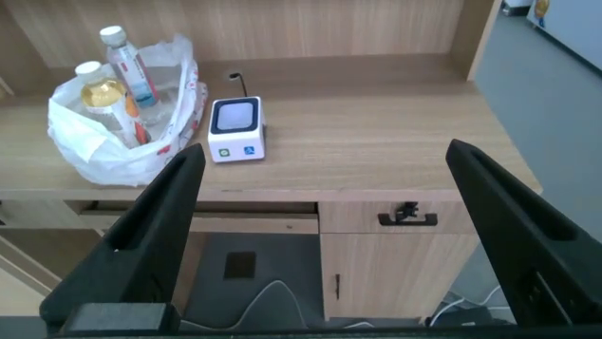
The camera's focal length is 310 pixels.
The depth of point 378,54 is 72.7 centimetres.
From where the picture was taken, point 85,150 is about 43.5 centimetres away.
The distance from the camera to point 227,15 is 67.7 centimetres.
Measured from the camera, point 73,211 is 56.7 centimetres away.
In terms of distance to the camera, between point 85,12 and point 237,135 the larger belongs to point 85,12.
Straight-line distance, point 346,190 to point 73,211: 50.4 centimetres.
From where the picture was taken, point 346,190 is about 46.6 centimetres away.
